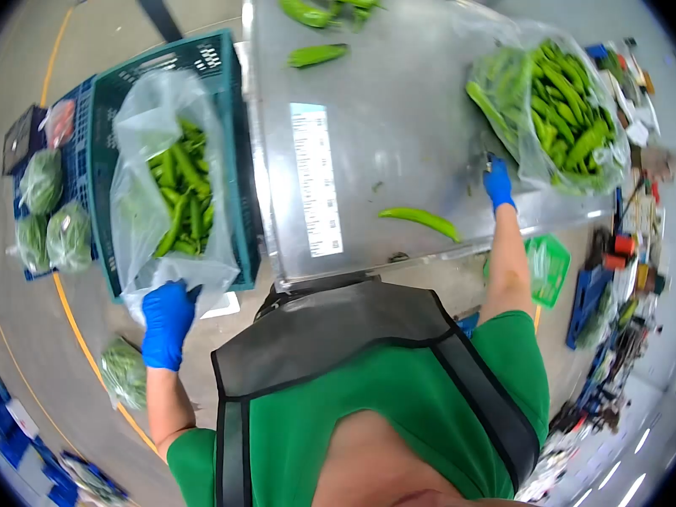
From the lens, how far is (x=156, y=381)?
0.826ft

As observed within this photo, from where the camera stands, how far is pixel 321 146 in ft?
1.579

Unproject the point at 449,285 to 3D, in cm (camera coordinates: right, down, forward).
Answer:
(71.6, 20.7, 155.5)

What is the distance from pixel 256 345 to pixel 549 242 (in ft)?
6.487

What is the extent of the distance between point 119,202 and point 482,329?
73.6 cm

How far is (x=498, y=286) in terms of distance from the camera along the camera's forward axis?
1.197ft

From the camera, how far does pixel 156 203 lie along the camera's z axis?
414 mm

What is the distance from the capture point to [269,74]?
410 millimetres

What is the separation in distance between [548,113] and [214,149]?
0.680 metres

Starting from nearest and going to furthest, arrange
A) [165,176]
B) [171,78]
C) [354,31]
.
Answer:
[171,78], [354,31], [165,176]

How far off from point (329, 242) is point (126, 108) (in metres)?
0.453

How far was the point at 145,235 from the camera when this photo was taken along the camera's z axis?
41.8 centimetres

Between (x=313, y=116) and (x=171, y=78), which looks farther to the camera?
(x=313, y=116)

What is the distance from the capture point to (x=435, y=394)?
19.5 centimetres

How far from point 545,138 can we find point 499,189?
0.170 m

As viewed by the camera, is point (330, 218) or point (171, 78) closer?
point (171, 78)

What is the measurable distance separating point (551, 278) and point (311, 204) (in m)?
2.000

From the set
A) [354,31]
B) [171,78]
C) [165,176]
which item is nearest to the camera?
[171,78]

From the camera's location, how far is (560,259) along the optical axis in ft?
4.812

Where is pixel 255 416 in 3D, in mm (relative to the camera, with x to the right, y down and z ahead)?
(-76, 154, 201)

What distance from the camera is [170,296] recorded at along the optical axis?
0.300 metres

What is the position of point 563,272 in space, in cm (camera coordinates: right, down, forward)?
(179.5, 15.6, 147.9)

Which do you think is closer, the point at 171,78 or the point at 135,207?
the point at 171,78
